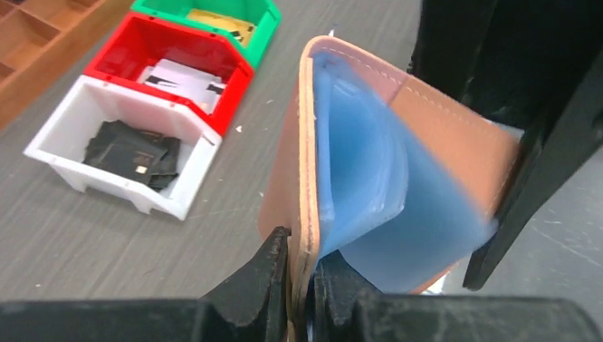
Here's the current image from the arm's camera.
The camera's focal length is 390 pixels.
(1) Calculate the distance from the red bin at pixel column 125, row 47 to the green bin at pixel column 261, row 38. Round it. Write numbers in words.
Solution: nineteen centimetres
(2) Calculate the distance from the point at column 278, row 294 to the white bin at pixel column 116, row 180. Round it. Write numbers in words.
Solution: thirty-eight centimetres
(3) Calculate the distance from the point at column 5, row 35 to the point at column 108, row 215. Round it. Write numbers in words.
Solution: thirty-two centimetres
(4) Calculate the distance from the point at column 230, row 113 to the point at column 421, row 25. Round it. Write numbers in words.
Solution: forty-three centimetres
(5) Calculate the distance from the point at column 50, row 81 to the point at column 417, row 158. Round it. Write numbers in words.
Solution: sixty centimetres
